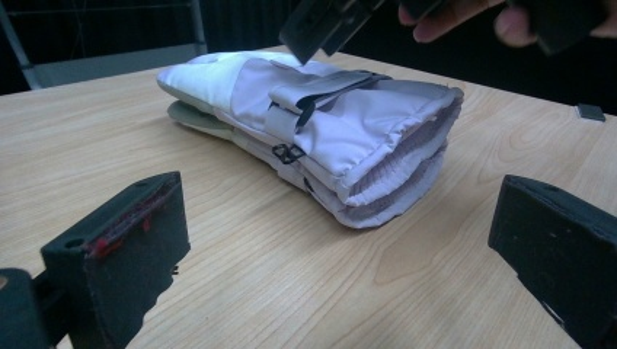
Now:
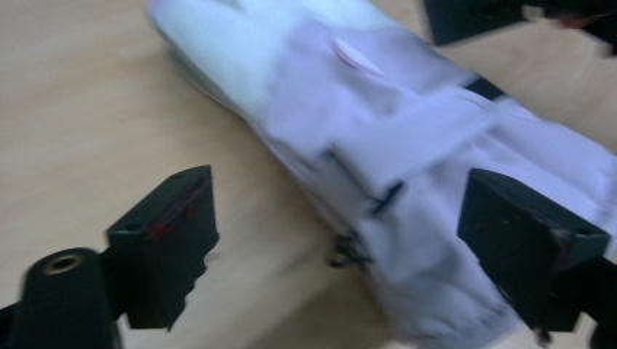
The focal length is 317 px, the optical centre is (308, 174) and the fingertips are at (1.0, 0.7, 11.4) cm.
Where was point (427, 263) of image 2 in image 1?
[332, 135]
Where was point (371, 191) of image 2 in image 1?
[295, 107]
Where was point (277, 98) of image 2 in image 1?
[239, 92]
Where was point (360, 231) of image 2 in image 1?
[295, 141]
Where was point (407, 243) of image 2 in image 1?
[320, 130]
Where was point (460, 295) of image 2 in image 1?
[353, 146]
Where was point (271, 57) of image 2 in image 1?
[234, 74]
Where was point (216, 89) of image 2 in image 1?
[201, 102]
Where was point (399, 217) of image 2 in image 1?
[314, 119]
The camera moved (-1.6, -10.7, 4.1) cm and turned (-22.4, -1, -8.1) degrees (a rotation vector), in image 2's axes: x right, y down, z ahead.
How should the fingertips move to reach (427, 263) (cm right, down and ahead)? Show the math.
Match in image 1: (332, 135)
Lens distortion: small
With the camera's turn undone = (332, 135) rotated by (22.4, 1, 8.1) degrees = (357, 1)
Parallax in y = 1 - 263 = -262 px
Pixels from centre = 1 - 174 = -173 px
Depth = (focal length * move down - pixels from centre * move ahead) / parallax = (317 * (-10.7) - (-173) * 4.1) / (-262) = (-3391.9 - (-709.3)) / (-262) = -2682.6 / (-262) = 10.2 cm
Right of the camera = (x - centre x) * depth / focal length = (427 - 308) * 10.2 / 317 = 3.8 cm
Down from the camera = (y - centre y) * depth / focal length = (263 - 174) * 10.2 / 317 = 2.9 cm
From the fingertips = (right, down, depth) - fingertips = (3.8, 2.9, 10.2) - (1.0, 0.7, 11.4) = (2.8, 2.2, -1.2) cm
Would closing now pinch that exact spot? maybe
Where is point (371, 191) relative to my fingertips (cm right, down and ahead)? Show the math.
Match in image 1: (295, 107)
Lens distortion: small
With the camera's turn undone = (295, 107) rotated by (22.4, 1, 8.1) degrees = (320, -43)
Parallax in y = -43 - 191 = -234 px
Pixels from centre = -43 - 174 = -217 px
Depth = (focal length * move down - pixels from centre * move ahead) / parallax = (317 * (-10.7) - (-217) * 4.1) / (-234) = (-3391.9 - (-889.7)) / (-234) = -2502.2 / (-234) = 10.7 cm
Right of the camera = (x - centre x) * depth / focal length = (371 - 308) * 10.7 / 317 = 2.1 cm
Down from the camera = (y - centre y) * depth / focal length = (191 - 174) * 10.7 / 317 = 0.6 cm
From the fingertips = (right, down, depth) - fingertips = (2.1, 0.6, 10.7) - (1.0, 0.7, 11.4) = (1.1, -0.1, -0.7) cm
Would closing now pinch that exact spot? yes
